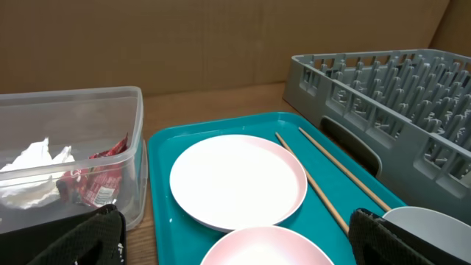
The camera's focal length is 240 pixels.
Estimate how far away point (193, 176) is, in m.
0.343
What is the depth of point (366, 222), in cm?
8.4
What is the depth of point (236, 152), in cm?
39.3
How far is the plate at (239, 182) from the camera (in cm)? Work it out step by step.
Physical span ~ 18.4 cm
Opposite edges: (171, 191), (304, 171)
Span in the image = sqrt((304 - 171)**2 + (191 - 171)**2) = 134 px
Depth = focal length * physical span / span in the image = 240 * 18.4 / 134 = 33.0 cm
